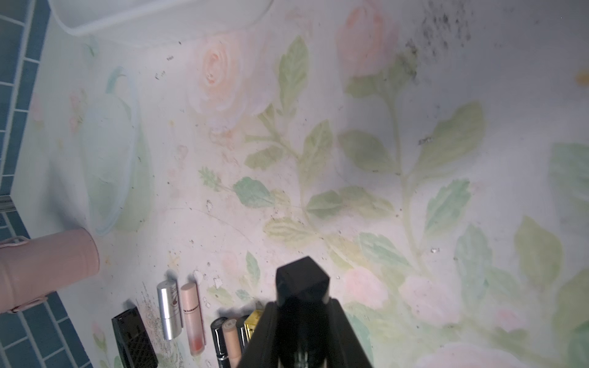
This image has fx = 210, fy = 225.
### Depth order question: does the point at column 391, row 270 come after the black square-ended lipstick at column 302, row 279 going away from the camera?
Yes.

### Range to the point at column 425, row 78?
Looks like 14.8 centimetres.

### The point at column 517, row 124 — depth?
Estimated at 13.3 centimetres.

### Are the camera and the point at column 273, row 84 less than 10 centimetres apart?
No.

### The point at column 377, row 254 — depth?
Maybe 18.0 centimetres.

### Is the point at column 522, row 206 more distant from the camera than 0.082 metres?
Yes.

